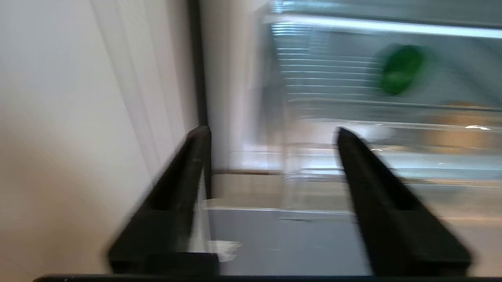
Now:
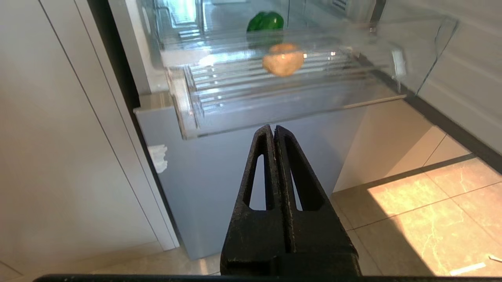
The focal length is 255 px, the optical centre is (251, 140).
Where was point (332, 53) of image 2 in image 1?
out of view
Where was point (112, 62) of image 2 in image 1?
[198, 122]
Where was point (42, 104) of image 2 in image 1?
[99, 154]
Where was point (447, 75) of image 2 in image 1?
out of view
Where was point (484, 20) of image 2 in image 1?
out of view
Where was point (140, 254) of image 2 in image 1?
out of view
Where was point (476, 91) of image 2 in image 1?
out of view
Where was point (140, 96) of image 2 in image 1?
[224, 171]
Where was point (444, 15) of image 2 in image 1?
out of view
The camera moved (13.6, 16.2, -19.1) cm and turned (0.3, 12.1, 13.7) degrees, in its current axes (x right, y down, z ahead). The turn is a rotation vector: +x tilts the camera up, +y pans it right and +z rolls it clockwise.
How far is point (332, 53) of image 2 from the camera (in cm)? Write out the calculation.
Same point in image 1: out of view, so can't triangulate
Estimated depth: about 54.9 cm
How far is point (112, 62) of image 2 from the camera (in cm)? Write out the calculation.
Same point in image 1: (198, 122)
Lens distortion: small
Corrected for the turn = (198, 122) rotated by (-0.3, -12.1, -13.7) degrees = (136, 143)
Shift in y = 143 - 62 = 81 px
Pixels from centre = 143 - 140 = 3 px
Depth = (focal length * move down - pixels from centre * move ahead) / shift = (255 * 16.2 - 3 * (-19.1)) / 81 = (4131 - (-57.3)) / 81 = 4188.3 / 81 = 51.7 cm
